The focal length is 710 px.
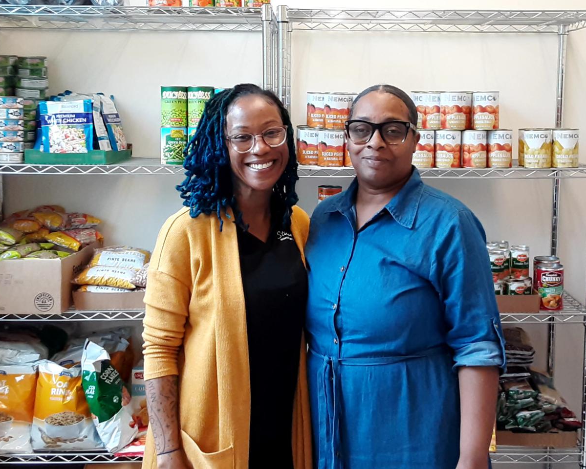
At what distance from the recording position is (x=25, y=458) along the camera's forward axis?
8.21 feet

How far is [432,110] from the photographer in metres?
2.29

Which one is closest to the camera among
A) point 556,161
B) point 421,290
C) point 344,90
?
point 421,290

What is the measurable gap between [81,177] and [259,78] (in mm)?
780

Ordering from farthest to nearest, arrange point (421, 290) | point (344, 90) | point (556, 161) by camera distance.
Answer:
point (344, 90) > point (556, 161) > point (421, 290)

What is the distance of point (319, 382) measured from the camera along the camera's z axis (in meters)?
1.63

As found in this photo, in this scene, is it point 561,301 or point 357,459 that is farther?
point 561,301

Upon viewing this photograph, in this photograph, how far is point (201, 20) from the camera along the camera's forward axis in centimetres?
259

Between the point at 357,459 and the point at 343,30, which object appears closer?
the point at 357,459

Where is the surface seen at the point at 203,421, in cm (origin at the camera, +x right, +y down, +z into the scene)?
(-20, 42, 166)

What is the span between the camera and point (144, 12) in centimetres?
232

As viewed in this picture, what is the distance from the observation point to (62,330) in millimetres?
2796

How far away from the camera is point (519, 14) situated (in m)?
2.27

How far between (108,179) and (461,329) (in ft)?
5.58

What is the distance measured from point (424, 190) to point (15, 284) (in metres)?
1.48

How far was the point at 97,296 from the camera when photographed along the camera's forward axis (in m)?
2.45

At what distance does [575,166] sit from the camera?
2275mm

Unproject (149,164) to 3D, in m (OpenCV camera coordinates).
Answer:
(-0.47, -0.23, 2.40)

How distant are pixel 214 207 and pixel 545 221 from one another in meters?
1.56

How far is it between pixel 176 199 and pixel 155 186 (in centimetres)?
9

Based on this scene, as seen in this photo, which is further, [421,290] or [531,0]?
[531,0]

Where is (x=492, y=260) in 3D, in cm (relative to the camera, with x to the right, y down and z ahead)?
(67, 9, 234)

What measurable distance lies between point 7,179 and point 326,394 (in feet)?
5.82
